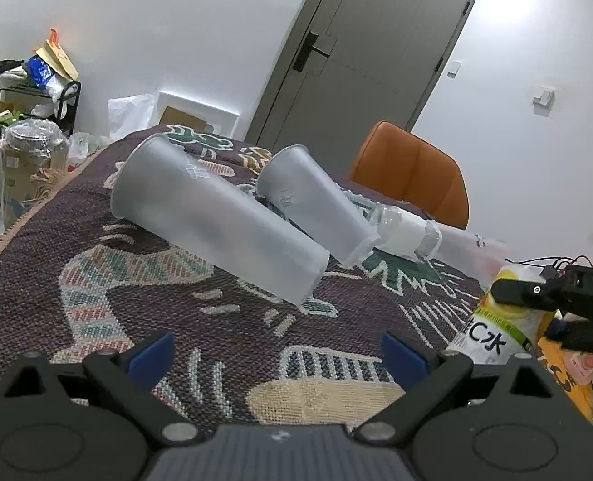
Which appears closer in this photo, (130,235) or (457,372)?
(457,372)

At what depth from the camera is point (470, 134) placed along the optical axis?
1.380m

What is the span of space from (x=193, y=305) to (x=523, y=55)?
164.6 cm

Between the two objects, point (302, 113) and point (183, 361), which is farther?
point (302, 113)

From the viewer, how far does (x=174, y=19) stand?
133.7 centimetres

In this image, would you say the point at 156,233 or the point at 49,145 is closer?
the point at 156,233

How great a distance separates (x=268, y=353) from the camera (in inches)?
9.11

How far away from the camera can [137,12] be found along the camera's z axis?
1271 millimetres

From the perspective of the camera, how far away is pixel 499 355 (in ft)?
0.621

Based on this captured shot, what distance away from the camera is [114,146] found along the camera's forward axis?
41.3cm

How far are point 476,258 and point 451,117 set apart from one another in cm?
131.7

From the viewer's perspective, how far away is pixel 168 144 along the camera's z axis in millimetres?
258

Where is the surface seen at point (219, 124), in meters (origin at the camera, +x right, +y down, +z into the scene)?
(-0.393, -0.609, 1.657)

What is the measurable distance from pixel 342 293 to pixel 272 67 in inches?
61.25

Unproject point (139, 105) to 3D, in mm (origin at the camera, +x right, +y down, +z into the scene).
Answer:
(-738, -654, 1402)

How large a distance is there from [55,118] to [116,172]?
1497 millimetres

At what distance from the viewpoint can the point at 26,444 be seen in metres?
0.040

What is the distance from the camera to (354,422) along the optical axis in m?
0.206

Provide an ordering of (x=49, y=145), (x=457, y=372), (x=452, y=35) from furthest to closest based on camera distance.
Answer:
(x=452, y=35) > (x=49, y=145) > (x=457, y=372)

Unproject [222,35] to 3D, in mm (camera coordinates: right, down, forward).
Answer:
(-352, -1028, 1433)

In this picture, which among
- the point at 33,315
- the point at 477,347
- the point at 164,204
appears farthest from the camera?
the point at 164,204

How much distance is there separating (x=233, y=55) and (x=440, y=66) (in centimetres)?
115.9

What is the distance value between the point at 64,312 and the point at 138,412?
0.161 meters
